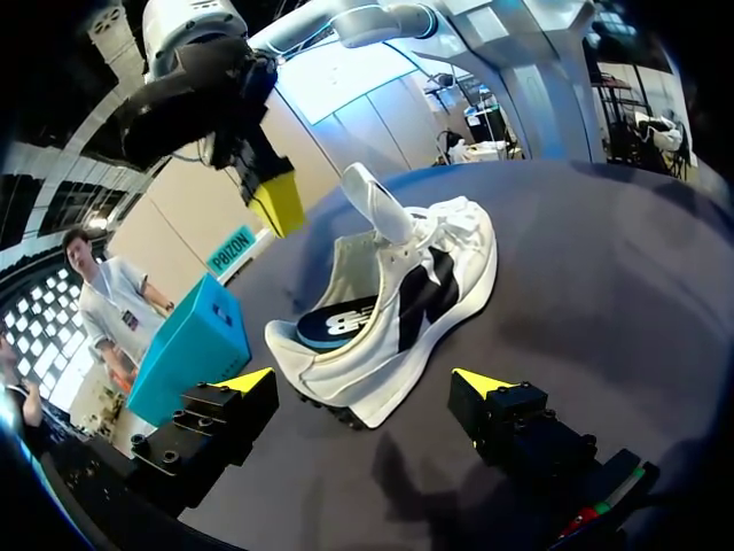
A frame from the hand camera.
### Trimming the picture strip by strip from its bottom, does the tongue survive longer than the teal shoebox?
yes

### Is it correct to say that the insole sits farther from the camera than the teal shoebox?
no

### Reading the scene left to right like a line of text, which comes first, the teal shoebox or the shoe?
the teal shoebox

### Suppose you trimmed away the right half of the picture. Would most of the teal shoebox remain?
yes

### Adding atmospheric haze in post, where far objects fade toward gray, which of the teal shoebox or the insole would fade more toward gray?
the teal shoebox

